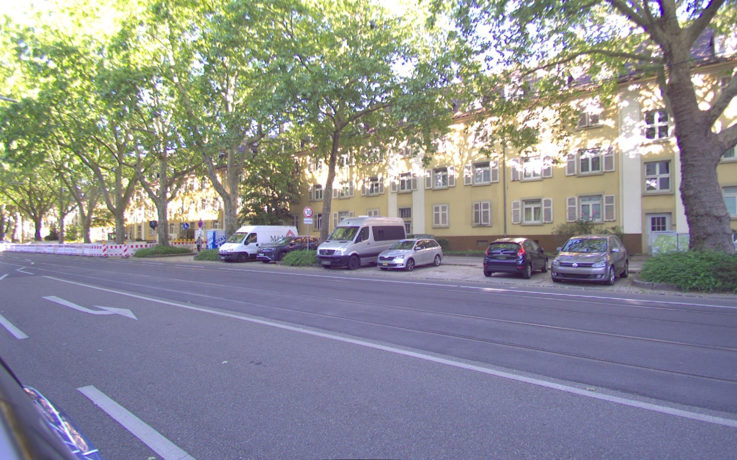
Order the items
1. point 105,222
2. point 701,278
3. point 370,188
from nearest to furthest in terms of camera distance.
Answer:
point 701,278 < point 370,188 < point 105,222

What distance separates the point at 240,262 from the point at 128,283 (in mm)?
11189

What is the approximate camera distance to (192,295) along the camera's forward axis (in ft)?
32.2

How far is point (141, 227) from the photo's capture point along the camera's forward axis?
6364 cm

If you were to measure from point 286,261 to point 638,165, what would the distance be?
2092cm

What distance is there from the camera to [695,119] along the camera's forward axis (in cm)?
1181

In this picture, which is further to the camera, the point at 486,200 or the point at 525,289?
the point at 486,200

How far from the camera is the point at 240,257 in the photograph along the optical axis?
79.6 ft

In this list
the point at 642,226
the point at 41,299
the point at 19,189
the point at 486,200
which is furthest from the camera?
the point at 19,189

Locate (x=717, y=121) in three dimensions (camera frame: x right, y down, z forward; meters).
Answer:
(10.75, -3.17, 11.62)

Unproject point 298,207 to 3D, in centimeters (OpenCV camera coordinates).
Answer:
(-683, -217, 4064)

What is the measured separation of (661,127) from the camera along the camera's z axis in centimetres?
2390

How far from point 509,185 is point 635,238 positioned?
8016mm

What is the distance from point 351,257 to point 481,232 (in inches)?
533

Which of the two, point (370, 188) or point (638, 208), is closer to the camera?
point (638, 208)

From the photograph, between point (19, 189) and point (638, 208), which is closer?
point (638, 208)

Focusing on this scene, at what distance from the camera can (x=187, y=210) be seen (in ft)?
179

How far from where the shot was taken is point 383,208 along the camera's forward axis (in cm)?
3370

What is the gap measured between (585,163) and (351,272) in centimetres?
1728

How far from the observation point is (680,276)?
1079cm

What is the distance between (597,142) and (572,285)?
51.0ft

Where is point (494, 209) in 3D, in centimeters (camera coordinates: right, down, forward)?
(950, -131, 2754)

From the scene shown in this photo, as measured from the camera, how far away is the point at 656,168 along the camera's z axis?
26.8 metres
